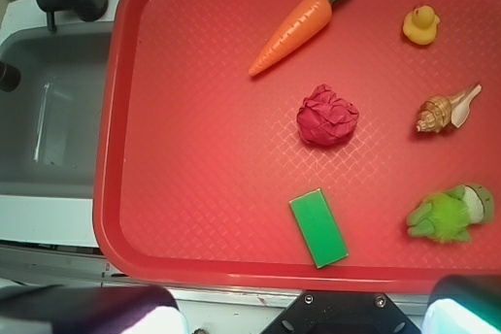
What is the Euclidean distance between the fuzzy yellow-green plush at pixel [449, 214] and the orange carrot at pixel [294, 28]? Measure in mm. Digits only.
219
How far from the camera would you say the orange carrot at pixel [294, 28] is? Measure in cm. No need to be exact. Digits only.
30
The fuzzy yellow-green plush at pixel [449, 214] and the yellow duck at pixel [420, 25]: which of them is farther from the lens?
yellow duck
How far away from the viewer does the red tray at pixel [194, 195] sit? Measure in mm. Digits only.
306
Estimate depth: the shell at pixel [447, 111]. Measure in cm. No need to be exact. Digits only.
28
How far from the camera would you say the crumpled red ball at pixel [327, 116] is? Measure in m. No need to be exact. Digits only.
0.28
